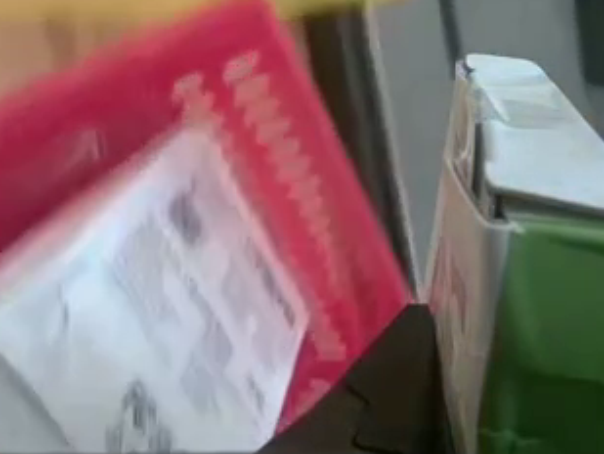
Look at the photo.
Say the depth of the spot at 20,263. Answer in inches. 5.2 in
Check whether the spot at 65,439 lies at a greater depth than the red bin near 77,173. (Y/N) N
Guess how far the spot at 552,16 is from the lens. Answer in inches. 86.9 in
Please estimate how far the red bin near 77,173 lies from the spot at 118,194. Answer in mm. 17 mm
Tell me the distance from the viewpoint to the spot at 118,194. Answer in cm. 14.8 cm
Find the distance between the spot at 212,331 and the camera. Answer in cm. 15.8 cm
